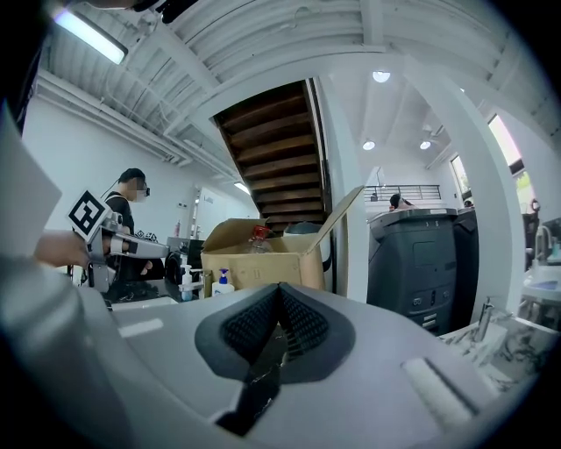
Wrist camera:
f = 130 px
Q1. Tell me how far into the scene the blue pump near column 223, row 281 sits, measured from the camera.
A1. 0.45 metres.

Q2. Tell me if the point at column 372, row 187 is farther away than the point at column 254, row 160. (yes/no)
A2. Yes.

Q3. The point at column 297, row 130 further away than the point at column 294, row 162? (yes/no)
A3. No.

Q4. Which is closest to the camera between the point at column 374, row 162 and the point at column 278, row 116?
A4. The point at column 278, row 116.

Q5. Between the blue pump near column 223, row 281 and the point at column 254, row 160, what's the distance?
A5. 1.85 metres.

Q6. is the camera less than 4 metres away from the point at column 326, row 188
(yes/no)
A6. Yes.

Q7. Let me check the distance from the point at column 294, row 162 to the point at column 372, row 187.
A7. 4.62 metres.

